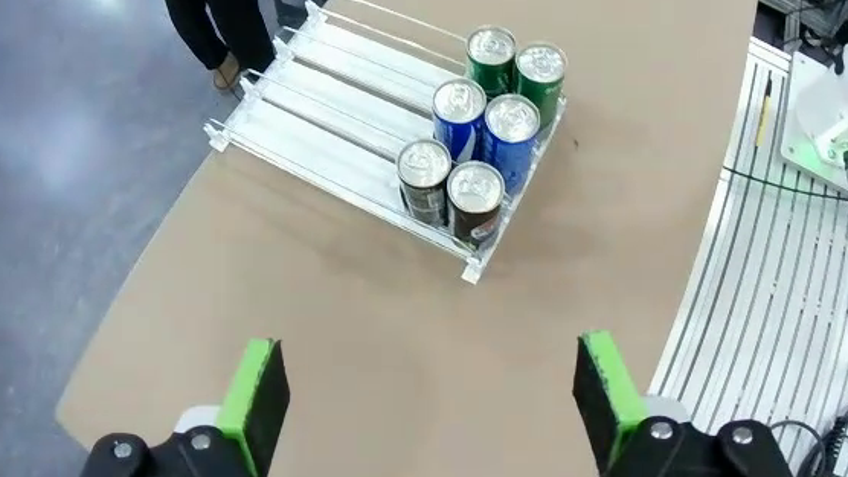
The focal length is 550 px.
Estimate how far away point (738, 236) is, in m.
0.723
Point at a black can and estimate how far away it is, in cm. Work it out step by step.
Location: (476, 186)
Edge pixels: (450, 204), (501, 204)
Span in pixels = 501 - 450 = 51 px
Physical span ≈ 4.6 cm
Distance = focal length · physical span / span in pixels = 550 · 4.6 / 51 = 49.6 cm
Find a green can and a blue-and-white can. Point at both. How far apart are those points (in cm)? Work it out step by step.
Green can: at (540, 63), depth ≈ 53.5 cm
Blue-and-white can: at (458, 98), depth ≈ 52.1 cm
Offset in the image plane ≈ 9.2 cm
Depth offset = 53.5 - 52.1 = 1.4 cm
Distance = √(offset in the image plane² + depth offset²) = √(9.2² + 1.4²) = 9.3 cm
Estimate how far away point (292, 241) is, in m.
0.614
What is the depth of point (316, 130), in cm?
67.1
